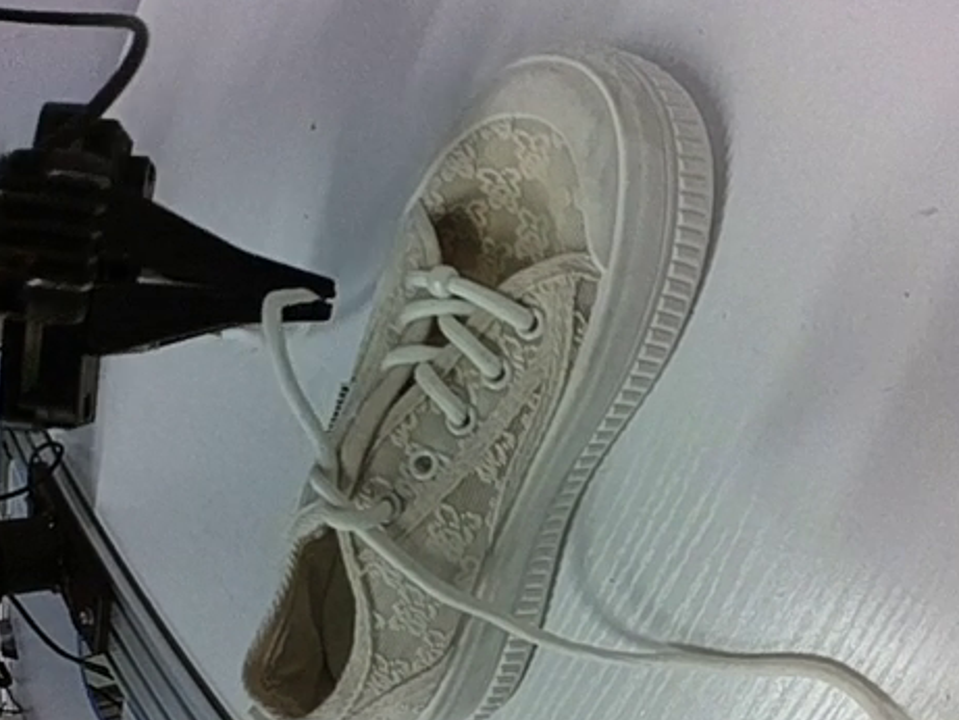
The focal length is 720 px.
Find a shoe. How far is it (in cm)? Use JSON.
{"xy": [535, 292], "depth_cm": 18.8}
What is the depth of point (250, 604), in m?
0.37
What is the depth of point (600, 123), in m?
0.17
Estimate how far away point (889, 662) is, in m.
0.18
